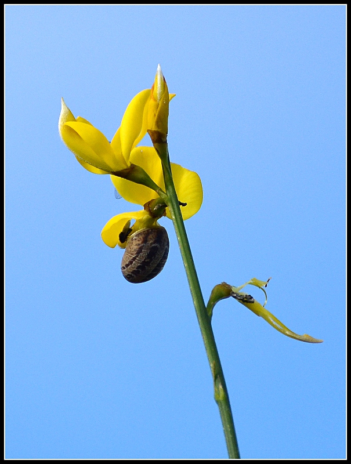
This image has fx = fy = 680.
Operator: how long the snail shell seen at (145, 254) is, in m? Tell me briefly.
Robot: It measures roughly 0.018 m.
Operator: How wide is the snail shell seen at (145, 254) where the fingers would close on it, in m? Tell me briefly.
Robot: Close to 0.012 m.
